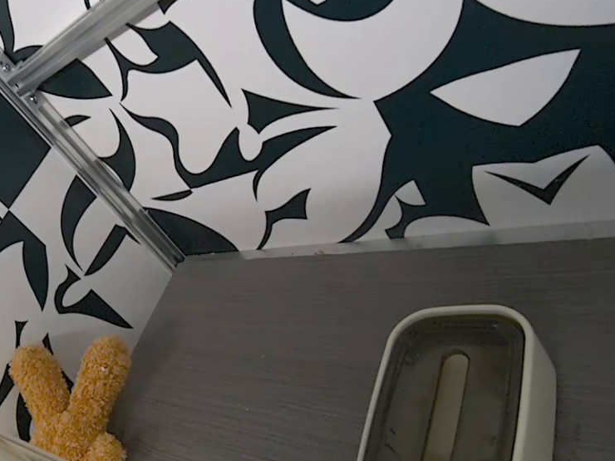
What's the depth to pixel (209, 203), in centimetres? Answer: 88.2
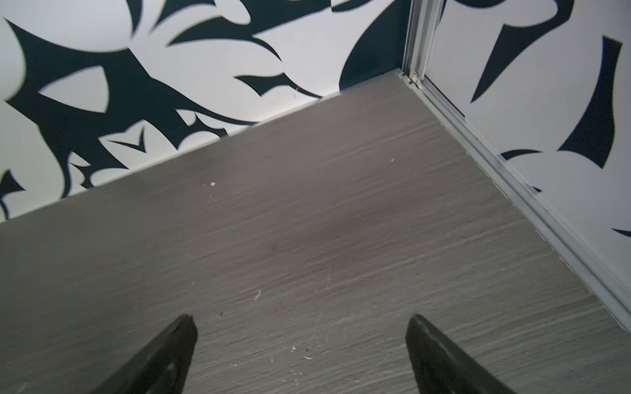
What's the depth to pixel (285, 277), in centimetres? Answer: 28.5
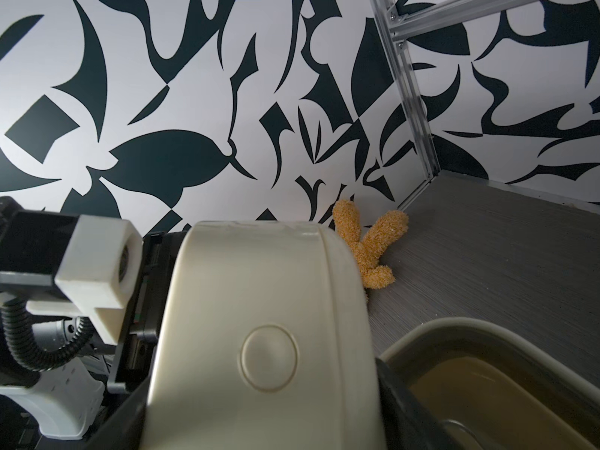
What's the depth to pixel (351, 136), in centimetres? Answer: 68.9
